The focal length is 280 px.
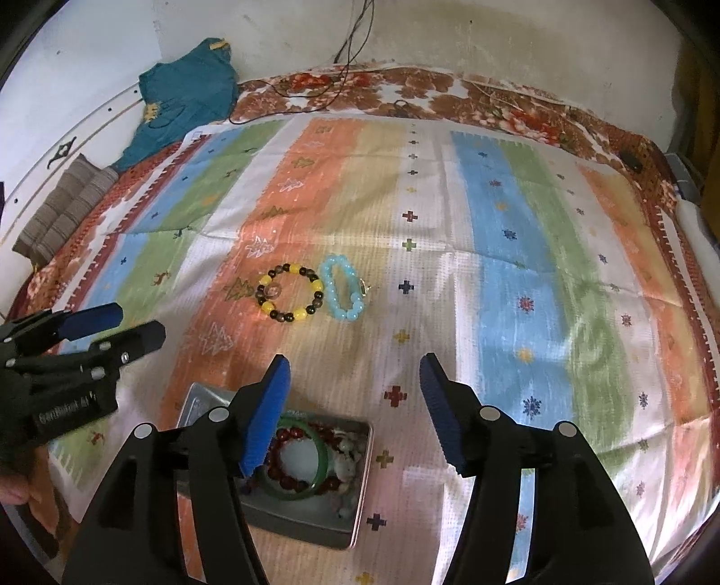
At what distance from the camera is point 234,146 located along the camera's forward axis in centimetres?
51.4

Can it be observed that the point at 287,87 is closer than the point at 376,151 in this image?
No

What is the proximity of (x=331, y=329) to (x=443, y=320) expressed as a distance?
0.112 meters

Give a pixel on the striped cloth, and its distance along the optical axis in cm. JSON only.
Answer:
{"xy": [508, 279], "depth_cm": 28.7}

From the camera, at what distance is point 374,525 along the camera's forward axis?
0.533 ft

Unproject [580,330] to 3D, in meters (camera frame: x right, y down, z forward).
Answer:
(0.261, 0.043, 0.249)

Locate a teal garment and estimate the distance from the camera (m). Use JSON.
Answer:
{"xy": [189, 94], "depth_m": 0.600}

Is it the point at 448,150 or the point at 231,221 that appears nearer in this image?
the point at 231,221

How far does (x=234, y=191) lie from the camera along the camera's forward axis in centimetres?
40.7

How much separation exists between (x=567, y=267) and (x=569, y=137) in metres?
0.541

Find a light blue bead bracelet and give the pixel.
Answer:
[343, 293]

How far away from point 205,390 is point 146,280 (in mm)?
254

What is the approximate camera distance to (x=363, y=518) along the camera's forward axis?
0.550 feet

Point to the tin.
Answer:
(360, 485)

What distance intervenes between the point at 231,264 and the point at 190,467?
31.0cm

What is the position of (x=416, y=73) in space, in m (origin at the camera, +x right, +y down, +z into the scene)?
(0.175, -0.672, 0.631)

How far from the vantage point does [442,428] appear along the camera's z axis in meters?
0.084

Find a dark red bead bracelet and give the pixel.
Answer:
(293,434)

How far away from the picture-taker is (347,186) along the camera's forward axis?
1.303ft

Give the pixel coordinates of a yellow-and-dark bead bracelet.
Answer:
(290, 293)

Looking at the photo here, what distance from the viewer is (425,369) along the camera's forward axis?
0.362 ft

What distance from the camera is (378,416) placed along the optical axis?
0.223 m

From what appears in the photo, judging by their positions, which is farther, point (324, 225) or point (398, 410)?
point (324, 225)
